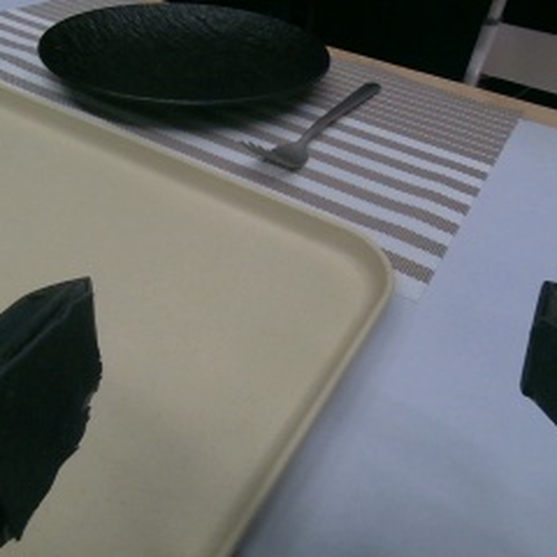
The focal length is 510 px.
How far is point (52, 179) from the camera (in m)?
0.261
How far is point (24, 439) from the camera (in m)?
0.066
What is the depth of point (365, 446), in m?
0.168
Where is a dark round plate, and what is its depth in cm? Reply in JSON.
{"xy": [193, 54], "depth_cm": 39.4}
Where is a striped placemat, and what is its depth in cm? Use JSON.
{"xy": [391, 177], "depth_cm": 29.6}
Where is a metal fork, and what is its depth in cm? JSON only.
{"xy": [288, 156], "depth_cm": 29.5}
